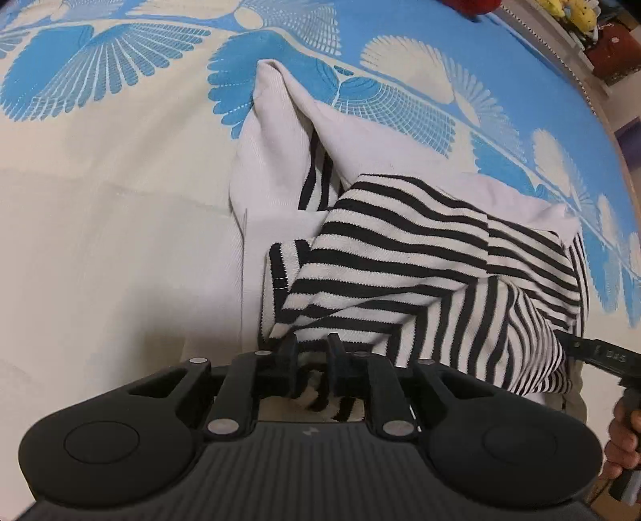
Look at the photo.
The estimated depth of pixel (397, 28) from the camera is 31.7 cm.
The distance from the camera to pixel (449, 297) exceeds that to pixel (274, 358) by 7.3 cm.
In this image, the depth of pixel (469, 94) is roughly 32.5 cm.
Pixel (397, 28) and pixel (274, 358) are 45.5 cm apart.
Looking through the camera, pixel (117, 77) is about 18.6 cm away.
